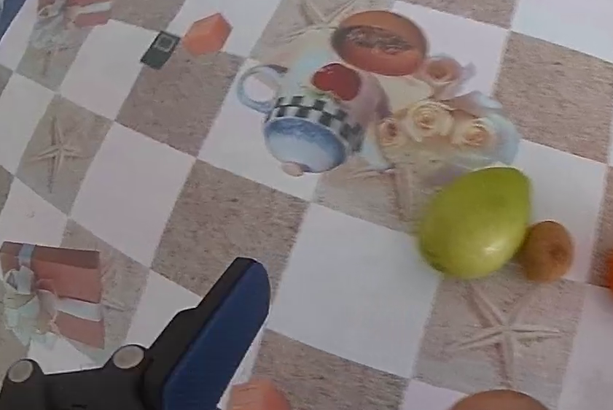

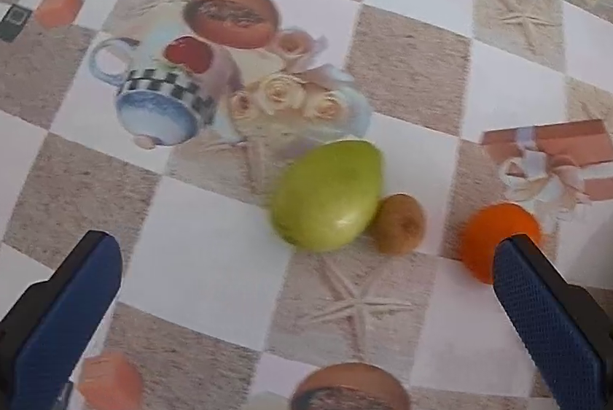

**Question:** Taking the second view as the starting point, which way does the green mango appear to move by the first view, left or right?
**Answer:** right

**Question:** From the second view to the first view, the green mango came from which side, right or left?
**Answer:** left

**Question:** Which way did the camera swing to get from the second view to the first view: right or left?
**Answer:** left

